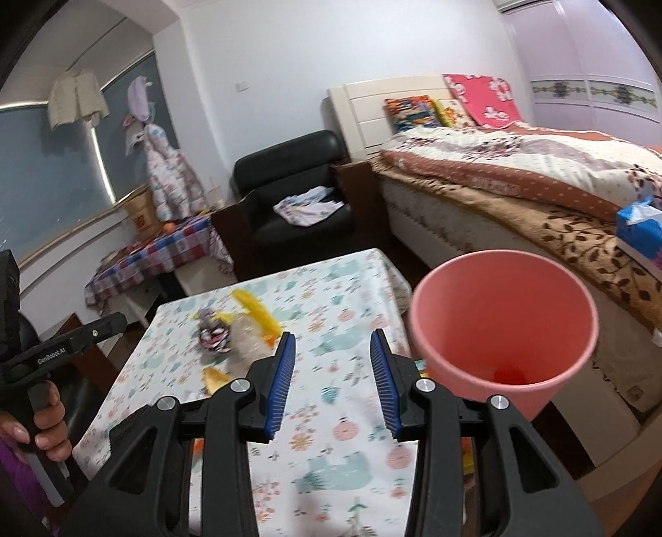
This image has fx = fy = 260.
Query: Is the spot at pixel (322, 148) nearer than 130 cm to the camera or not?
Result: nope
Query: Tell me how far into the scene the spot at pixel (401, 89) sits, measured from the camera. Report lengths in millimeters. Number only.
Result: 1538
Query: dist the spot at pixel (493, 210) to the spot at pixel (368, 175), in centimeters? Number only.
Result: 85.1
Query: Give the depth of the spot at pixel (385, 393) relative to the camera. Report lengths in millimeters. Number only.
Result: 85
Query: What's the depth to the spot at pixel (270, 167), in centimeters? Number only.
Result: 164.7
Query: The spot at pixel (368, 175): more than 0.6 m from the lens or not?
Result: yep
